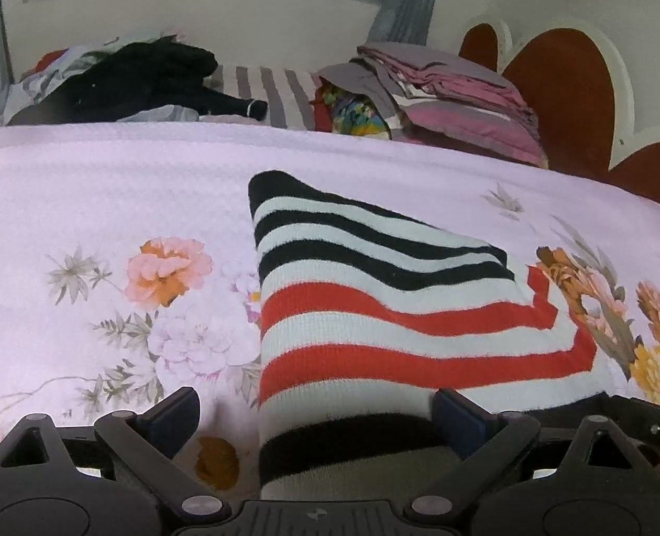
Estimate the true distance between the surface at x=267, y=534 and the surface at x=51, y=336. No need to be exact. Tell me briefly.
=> 21 centimeters
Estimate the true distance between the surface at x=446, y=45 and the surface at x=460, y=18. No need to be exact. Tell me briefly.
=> 17 centimeters
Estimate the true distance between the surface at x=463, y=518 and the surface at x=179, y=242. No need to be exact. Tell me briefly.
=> 25 centimeters
